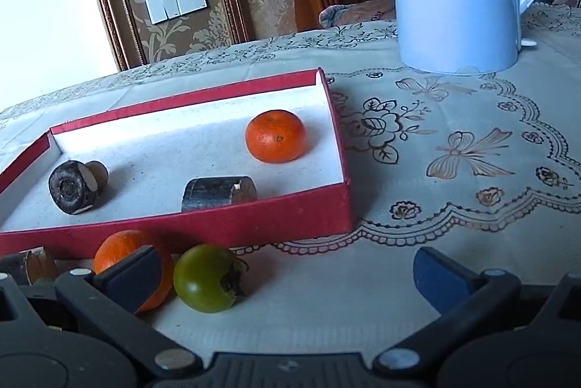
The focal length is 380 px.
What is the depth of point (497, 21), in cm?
35.1
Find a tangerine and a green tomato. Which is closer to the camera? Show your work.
Tangerine: pixel (274, 135), depth ≈ 27.0 cm
Green tomato: pixel (209, 272), depth ≈ 16.6 cm
Depths: 16.6 < 27.0
Closer: green tomato
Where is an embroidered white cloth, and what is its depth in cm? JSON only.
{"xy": [568, 161], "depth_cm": 21.1}
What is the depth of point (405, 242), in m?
0.192
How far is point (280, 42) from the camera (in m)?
0.626
